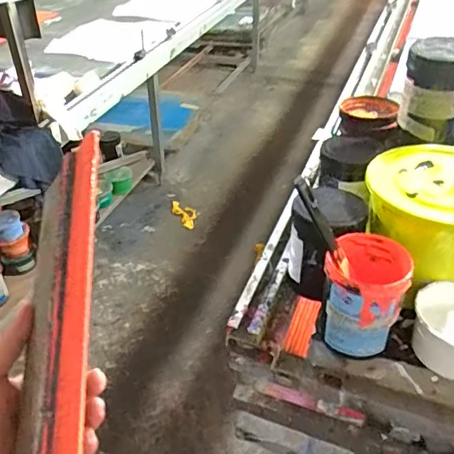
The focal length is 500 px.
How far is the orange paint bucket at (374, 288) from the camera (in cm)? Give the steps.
Endpoints: (368, 233), (368, 358)
Actual span: about 18.0 cm
Span in the image = 358 - 233 = 125 px
Distance = focal length * actual span / span in the image = 500 * 18.0 / 125 = 72.0 cm
